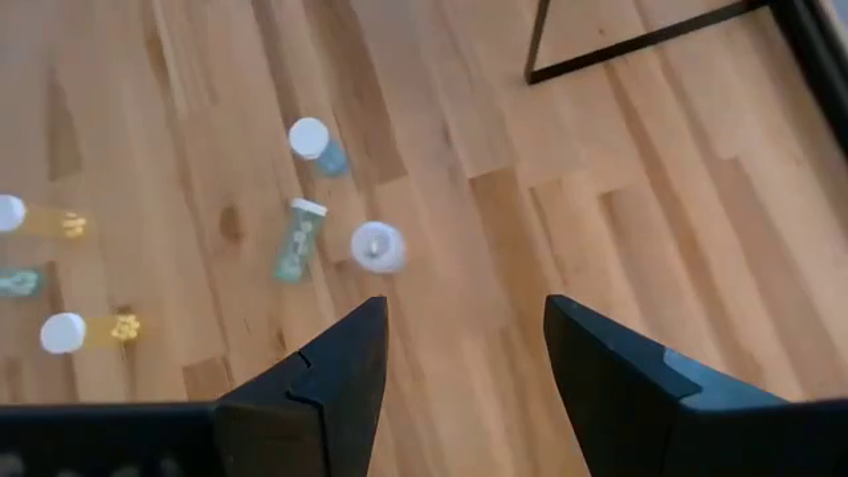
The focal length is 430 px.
Is the separation between the light blue bottle located at (313,145) and the tool tip below 0.4 meters?
[A] No
[B] Yes
B

I need the offset from my fingertips to the white cap located at (62,329) along my own left/right, up/down and forward/back axes.
[A] left 0.263 meters, down 0.103 meters, forward 0.152 meters
[B] right 0.263 meters, up 0.103 meters, forward 0.152 meters
[C] left 0.263 meters, up 0.103 meters, forward 0.152 meters
[D] right 0.263 meters, down 0.103 meters, forward 0.152 meters
A

Give the straight-line distance between the yellow bottle located at (24,219) and the tool tip.
[A] 0.380 meters
[B] 0.757 meters
[C] 3.016 meters
[D] 1.511 meters
A

